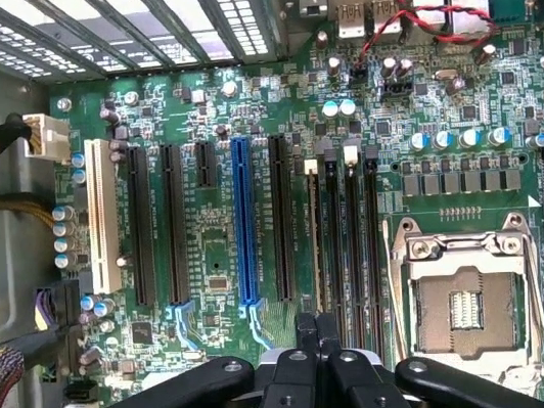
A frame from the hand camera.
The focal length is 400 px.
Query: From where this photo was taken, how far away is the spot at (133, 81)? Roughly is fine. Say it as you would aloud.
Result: Nine inches
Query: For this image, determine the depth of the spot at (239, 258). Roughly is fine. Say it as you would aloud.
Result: Nine inches
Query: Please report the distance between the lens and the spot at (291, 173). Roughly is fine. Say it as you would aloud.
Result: Nine inches
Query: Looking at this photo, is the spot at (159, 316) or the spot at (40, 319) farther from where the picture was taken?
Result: The spot at (159, 316)
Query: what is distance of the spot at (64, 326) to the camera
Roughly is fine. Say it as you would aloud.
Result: Nine inches
